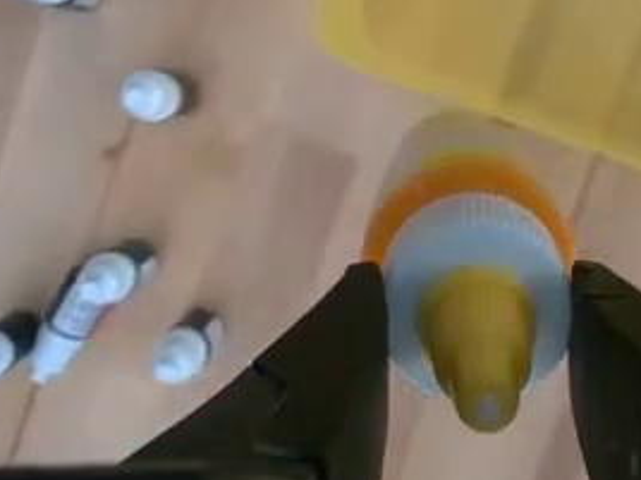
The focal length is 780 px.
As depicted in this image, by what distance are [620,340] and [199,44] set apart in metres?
0.252

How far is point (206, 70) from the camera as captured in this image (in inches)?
12.16

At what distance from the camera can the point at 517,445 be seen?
0.323 m

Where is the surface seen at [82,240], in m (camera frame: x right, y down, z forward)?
(-0.094, -0.001, 0.327)

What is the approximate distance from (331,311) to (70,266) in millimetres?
260

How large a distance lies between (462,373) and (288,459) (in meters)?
0.039

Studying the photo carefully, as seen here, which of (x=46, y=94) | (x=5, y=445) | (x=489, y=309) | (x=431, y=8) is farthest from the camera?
(x=5, y=445)

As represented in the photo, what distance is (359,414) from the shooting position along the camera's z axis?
0.249 ft

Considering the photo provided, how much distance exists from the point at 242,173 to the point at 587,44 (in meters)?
0.145

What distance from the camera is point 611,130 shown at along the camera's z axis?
29.5cm

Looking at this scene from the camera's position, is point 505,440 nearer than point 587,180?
No

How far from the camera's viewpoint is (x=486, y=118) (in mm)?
294

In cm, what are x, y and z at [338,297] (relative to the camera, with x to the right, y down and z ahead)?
(0.2, 0.7, 9.5)

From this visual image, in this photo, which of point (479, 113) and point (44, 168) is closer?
point (479, 113)

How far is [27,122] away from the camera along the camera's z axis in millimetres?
320

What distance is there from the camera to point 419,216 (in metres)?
0.110

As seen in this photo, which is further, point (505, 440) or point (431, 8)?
point (505, 440)

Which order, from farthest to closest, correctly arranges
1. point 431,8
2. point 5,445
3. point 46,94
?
point 5,445
point 46,94
point 431,8

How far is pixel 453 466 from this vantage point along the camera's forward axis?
32.8 cm

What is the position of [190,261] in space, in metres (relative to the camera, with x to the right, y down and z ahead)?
(-0.051, 0.008, 0.324)

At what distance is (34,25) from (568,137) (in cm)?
21.4

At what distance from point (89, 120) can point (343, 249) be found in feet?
0.369

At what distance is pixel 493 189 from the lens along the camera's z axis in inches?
4.51
